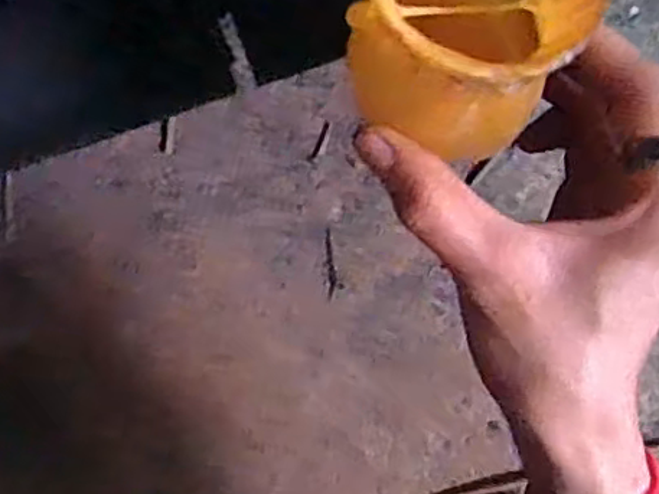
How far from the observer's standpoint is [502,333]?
0.241 m

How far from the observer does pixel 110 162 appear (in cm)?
55.3

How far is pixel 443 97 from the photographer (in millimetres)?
216

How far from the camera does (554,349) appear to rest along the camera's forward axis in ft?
0.778

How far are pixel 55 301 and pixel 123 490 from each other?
4.94 inches

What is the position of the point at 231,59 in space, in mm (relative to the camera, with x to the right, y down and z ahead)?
(-36, -71, 333)

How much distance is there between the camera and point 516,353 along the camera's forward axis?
0.788 ft

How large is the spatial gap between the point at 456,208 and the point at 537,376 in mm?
56

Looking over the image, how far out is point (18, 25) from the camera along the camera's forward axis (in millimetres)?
322

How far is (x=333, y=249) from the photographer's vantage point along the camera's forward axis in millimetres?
547

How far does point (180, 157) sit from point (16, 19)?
0.232 meters

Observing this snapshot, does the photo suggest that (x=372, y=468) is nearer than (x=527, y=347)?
No

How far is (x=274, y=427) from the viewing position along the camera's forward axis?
1.803ft

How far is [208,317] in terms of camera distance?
544mm

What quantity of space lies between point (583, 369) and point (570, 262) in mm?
32

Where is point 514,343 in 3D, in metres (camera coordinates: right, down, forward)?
(0.054, 0.028, 0.240)

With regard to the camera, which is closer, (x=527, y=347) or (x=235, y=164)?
(x=527, y=347)

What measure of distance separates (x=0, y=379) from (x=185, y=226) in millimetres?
147

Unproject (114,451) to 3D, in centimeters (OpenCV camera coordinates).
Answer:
(-13.2, 12.8, 54.8)

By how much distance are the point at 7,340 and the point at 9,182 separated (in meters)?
0.098

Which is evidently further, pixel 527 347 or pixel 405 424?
pixel 405 424
